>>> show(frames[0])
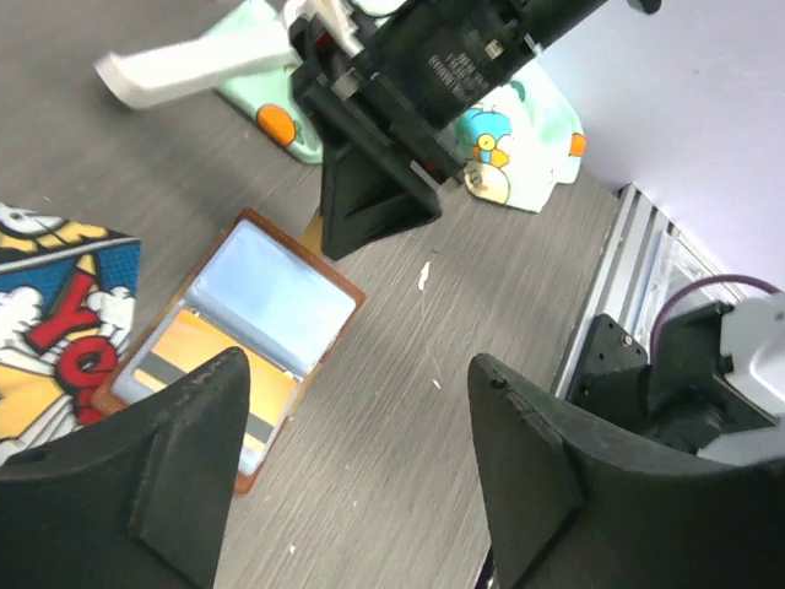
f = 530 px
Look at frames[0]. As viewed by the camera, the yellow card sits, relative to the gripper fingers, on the left.
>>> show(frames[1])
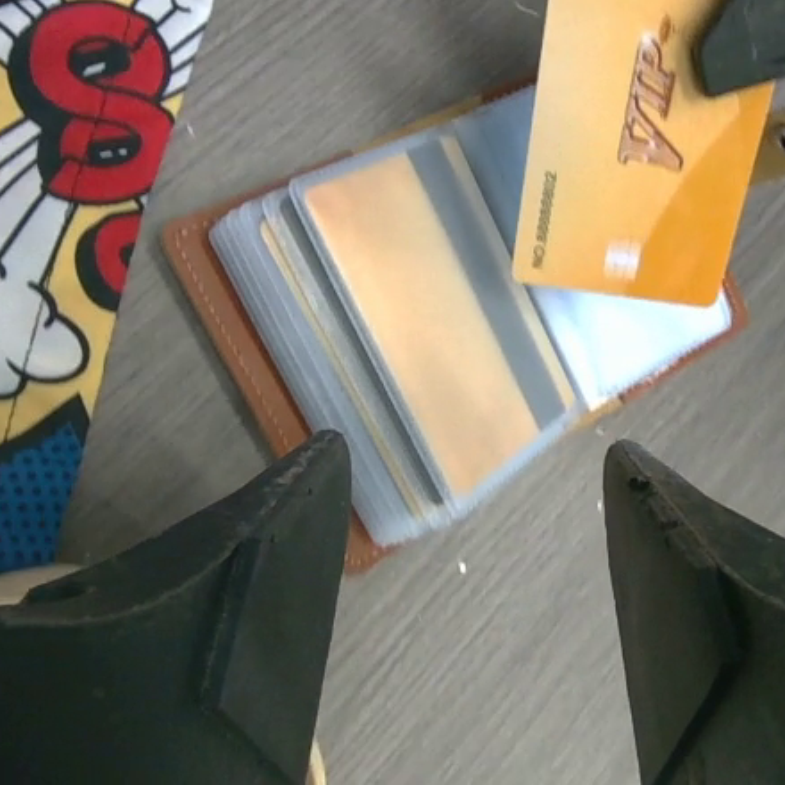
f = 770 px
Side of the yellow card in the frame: right.
